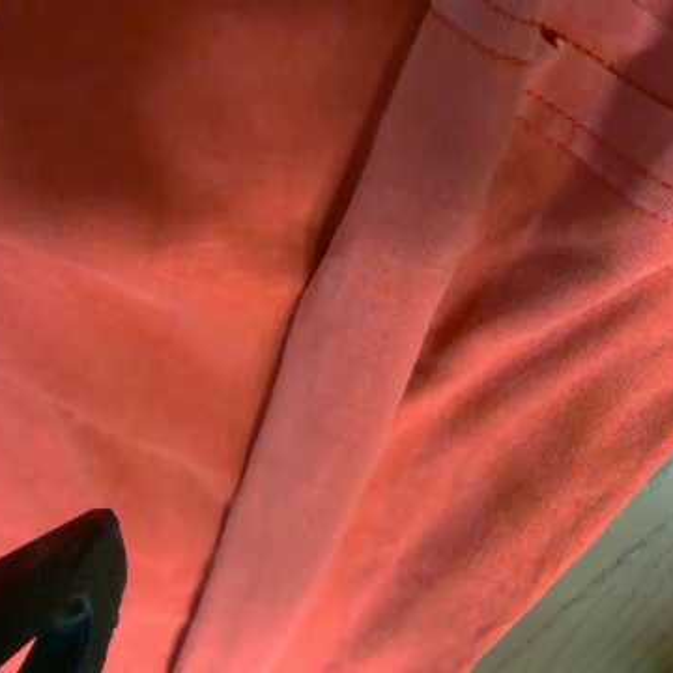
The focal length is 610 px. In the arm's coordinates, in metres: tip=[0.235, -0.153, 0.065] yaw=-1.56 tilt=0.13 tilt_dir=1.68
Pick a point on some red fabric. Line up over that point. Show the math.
Red fabric: pixel (320, 300)
Where the gripper would land: (456, 345)
Offset right in the image ≈ -0.034 m
Offset up in the image ≈ 0.013 m
Image right, in the arm's axes = (cos(yaw), sin(yaw)) = (cos(-1.56), sin(-1.56)) = (0.011, -1.000)
Image up, in the arm's axes = (-sin(yaw), cos(yaw)) = (1.000, 0.011)
Move = offset right × image right + offset up × image up = -0.034 × (0.011, -1.000) + 0.013 × (1.000, 0.011) = (0.013, 0.034) m
Target = tip + move = (0.235, -0.153) + (0.013, 0.034) = (0.248, -0.119) m
Distance to move = √(0.013² + 0.034²) = 0.036 m
Lined up to begin with (within 0.02 m)? 0.036 ≥ 0.02, so no
